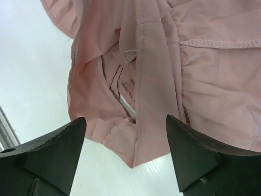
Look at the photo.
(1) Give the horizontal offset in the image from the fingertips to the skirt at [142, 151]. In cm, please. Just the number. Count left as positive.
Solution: -2.0
